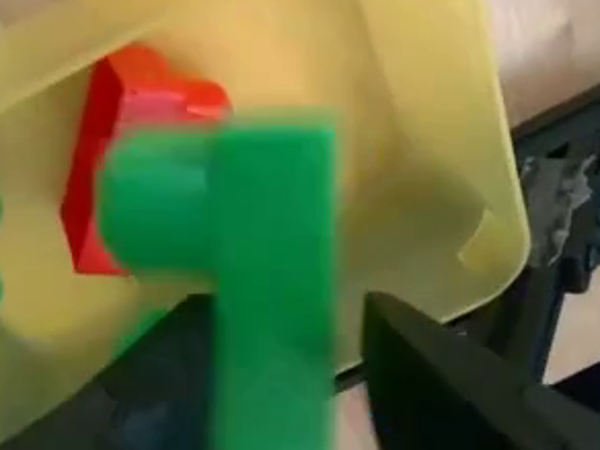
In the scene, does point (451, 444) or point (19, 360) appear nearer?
point (451, 444)

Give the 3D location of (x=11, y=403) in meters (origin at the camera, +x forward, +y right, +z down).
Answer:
(0.225, -0.101, 0.062)

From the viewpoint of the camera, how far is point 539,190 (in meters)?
0.236

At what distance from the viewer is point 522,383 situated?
2.91 inches

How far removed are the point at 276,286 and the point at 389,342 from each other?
18 millimetres

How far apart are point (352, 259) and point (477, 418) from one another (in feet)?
0.564

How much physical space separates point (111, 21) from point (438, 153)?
119 millimetres

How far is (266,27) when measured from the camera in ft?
0.673

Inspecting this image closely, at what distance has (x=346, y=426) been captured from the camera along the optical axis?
1.138 ft

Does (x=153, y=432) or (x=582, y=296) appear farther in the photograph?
(x=582, y=296)

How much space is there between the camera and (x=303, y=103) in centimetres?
22.5

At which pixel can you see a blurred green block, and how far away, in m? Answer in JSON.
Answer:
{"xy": [249, 294], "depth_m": 0.102}

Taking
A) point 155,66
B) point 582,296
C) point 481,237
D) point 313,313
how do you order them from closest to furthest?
point 313,313 < point 155,66 < point 481,237 < point 582,296

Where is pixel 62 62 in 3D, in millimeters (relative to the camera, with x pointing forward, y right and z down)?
(130, -48, -33)

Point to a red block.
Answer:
[87,169]

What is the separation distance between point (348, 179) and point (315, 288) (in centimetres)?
15.1

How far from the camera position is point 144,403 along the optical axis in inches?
2.63

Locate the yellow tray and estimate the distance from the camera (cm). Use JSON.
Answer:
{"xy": [401, 68], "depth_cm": 21.5}

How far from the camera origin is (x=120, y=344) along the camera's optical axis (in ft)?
0.824

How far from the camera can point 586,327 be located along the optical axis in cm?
36.4
